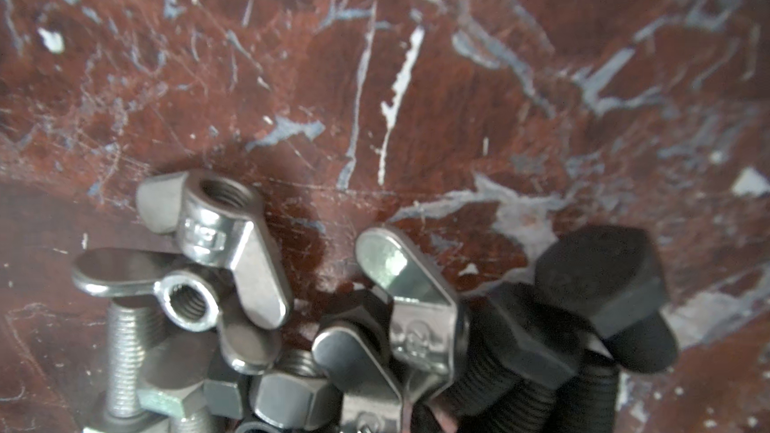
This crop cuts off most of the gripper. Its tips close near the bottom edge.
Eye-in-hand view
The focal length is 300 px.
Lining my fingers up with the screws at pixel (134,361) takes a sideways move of 7.2 centimetres to the left.
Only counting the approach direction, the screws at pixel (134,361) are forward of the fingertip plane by 0.6 centimetres.
